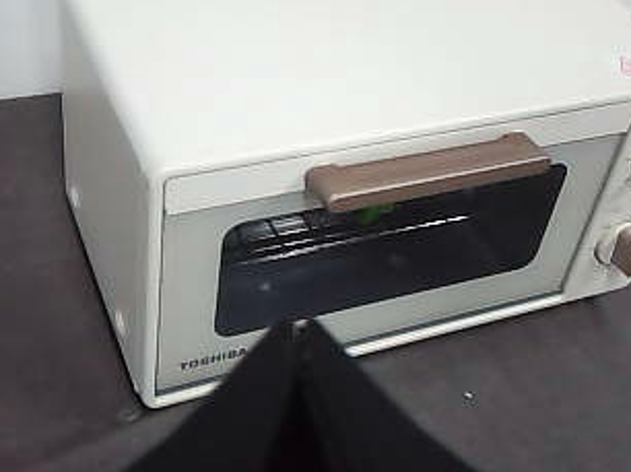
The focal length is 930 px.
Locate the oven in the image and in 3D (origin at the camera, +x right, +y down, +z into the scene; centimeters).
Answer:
(384, 161), at (3.6, -3.9, 48.7)

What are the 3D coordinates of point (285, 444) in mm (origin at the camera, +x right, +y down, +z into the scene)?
(-3, 24, 109)

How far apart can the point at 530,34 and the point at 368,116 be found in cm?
15.5

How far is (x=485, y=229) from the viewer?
0.58 m

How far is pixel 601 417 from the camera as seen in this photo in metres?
0.63

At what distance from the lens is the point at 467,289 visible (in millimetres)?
620

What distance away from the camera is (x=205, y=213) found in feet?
1.54

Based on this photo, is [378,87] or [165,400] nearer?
[378,87]

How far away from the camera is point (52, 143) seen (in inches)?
30.70

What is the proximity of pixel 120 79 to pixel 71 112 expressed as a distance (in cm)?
13.3

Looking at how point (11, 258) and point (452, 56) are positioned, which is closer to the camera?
point (452, 56)

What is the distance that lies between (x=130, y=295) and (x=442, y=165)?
18.8 cm

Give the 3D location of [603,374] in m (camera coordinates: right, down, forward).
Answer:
(0.197, 0.094, 0.658)

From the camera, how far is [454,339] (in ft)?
2.18

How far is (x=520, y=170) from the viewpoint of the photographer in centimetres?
50.3

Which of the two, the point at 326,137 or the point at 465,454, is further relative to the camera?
the point at 465,454

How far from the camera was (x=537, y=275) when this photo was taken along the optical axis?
64.0 cm

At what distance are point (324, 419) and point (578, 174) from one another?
0.50 meters
